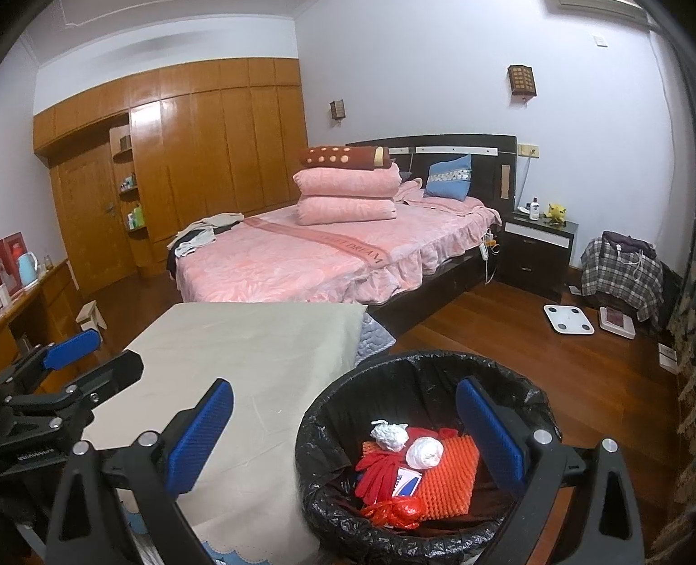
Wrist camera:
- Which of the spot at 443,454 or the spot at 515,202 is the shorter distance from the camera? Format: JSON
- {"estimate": "spot at 443,454"}
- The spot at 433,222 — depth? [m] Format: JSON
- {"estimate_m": 1.52}
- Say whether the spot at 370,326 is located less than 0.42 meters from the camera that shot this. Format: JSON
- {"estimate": false}
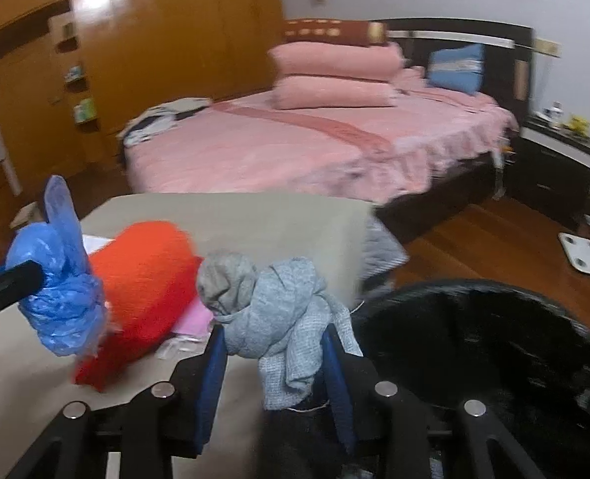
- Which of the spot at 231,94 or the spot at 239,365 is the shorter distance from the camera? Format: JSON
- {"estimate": "spot at 239,365"}
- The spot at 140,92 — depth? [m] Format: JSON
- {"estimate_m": 2.59}
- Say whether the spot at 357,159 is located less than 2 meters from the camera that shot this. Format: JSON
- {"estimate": true}
